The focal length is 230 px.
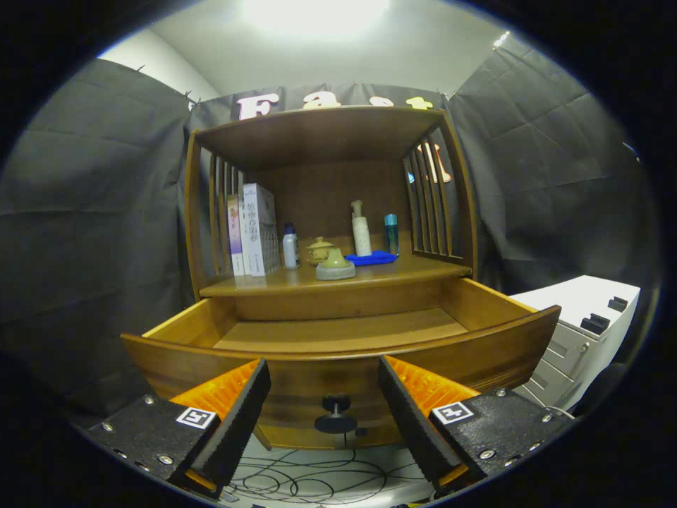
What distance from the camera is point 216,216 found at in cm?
48.9

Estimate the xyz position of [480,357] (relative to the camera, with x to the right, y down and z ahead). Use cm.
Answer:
(12.9, 10.2, 15.6)

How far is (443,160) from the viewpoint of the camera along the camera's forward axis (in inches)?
45.24

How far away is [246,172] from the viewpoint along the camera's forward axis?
682 millimetres

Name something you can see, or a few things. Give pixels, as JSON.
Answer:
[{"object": "pale ceiling", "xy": [355, 56]}, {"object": "white cabinet", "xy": [581, 331]}, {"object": "bright light", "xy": [313, 13]}]

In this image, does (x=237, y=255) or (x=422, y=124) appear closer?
(x=422, y=124)

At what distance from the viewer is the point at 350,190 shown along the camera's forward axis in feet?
2.369

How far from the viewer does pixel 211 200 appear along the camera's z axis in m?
0.467

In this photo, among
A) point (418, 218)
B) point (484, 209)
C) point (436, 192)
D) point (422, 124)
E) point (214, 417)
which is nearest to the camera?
point (214, 417)

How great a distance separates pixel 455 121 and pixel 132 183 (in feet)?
6.263

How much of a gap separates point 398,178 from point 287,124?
0.438 metres

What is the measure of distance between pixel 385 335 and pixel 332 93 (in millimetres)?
1586

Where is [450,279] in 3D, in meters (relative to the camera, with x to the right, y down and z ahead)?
(0.238, 0.059, 0.444)

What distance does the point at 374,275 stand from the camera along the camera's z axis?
1.431 ft

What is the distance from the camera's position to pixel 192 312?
32.7cm

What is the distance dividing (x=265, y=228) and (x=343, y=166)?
1.185 feet

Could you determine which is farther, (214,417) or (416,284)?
(416,284)

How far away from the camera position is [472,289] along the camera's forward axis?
0.358 m
